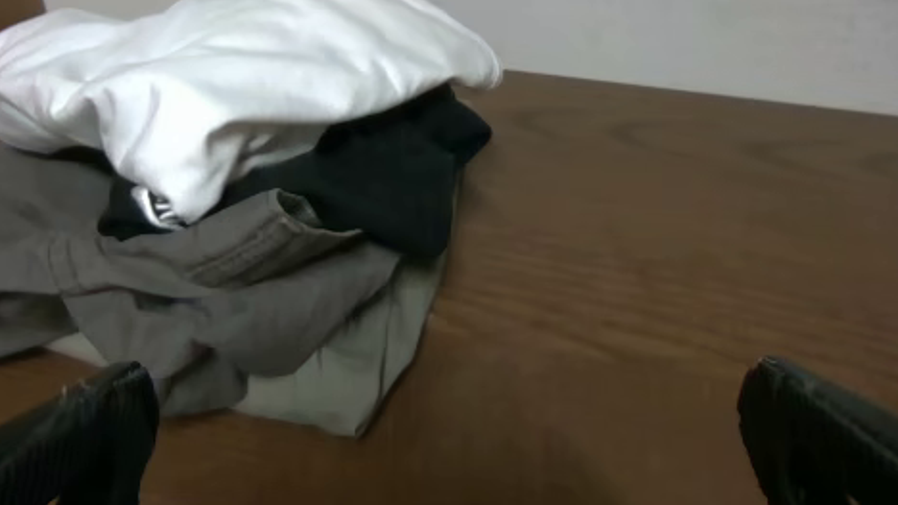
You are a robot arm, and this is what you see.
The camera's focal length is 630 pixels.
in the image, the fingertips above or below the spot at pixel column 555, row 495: Above.
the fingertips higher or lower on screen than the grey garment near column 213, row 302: Lower.
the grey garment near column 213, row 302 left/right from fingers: 0.09 m left.
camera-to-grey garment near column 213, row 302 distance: 0.24 m.
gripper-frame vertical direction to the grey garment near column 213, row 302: Down.
